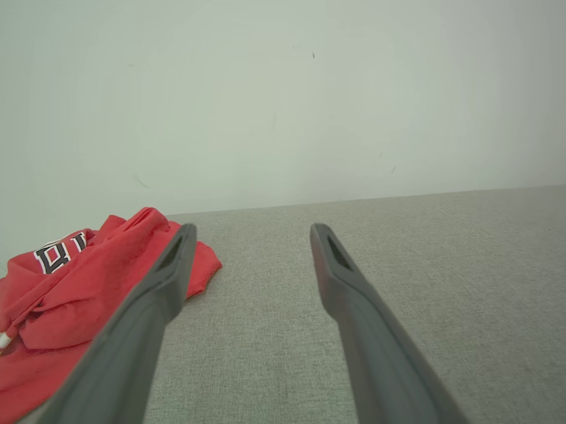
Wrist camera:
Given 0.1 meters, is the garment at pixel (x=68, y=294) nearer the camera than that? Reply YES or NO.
NO
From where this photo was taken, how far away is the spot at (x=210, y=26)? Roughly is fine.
0.49 meters
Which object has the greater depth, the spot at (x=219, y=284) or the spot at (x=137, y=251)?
The spot at (x=219, y=284)
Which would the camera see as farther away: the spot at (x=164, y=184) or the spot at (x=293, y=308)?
The spot at (x=164, y=184)
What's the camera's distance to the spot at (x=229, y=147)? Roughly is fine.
0.58 meters
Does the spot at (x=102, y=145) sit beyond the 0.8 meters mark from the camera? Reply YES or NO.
NO
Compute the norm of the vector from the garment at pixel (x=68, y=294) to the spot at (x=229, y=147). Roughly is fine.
0.44 meters
